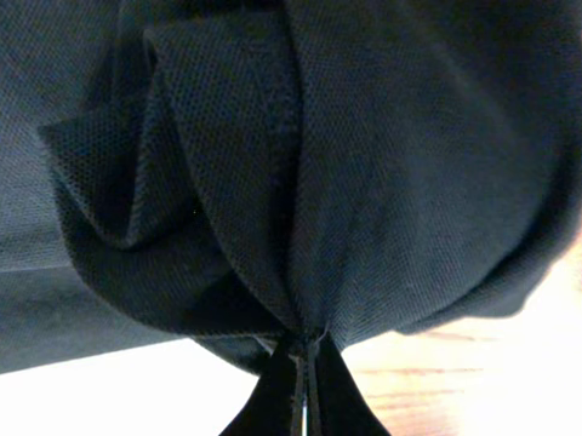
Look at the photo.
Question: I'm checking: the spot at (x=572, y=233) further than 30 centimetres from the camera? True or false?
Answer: false

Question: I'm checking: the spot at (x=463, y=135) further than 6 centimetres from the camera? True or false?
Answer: true

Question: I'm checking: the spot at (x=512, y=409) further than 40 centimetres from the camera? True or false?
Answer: false

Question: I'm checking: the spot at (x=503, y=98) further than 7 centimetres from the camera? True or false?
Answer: true

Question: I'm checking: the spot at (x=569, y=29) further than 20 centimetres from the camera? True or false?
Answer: false

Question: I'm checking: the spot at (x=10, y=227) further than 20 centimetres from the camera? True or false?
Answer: false

